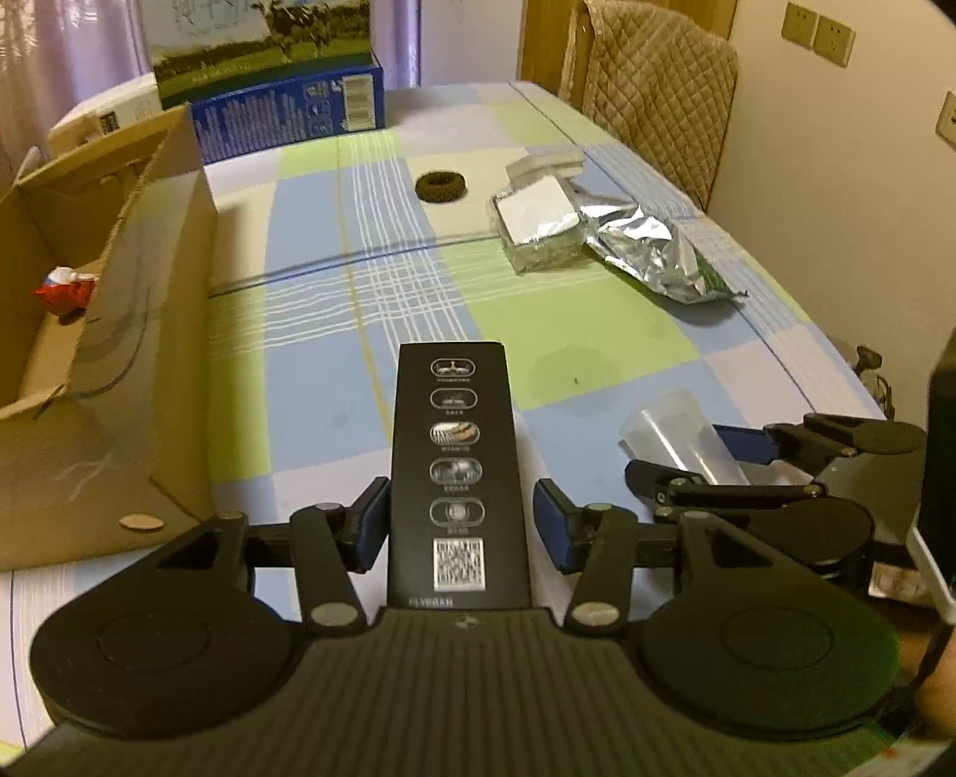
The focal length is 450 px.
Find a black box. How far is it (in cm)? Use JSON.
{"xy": [456, 471], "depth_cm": 14.2}
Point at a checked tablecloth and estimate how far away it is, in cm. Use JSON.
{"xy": [568, 334], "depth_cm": 30.2}
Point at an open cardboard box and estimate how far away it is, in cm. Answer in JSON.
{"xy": [149, 358], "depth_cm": 17.5}
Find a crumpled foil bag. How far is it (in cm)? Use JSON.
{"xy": [664, 251], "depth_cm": 31.8}
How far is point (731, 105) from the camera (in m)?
0.73
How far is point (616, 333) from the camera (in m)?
0.30
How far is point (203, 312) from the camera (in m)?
0.29
